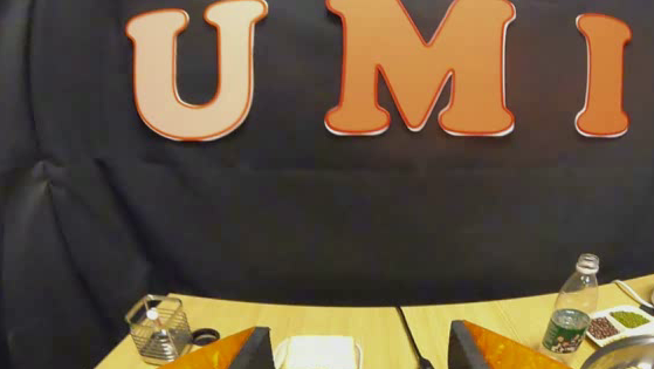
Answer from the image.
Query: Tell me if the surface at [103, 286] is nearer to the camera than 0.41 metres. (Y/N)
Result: N
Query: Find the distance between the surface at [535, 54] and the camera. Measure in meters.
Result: 0.57
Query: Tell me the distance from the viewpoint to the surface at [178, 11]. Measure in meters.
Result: 0.61
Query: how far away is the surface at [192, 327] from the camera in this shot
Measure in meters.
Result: 0.55
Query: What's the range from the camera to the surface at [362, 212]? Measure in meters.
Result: 0.66
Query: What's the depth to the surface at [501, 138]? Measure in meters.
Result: 0.61
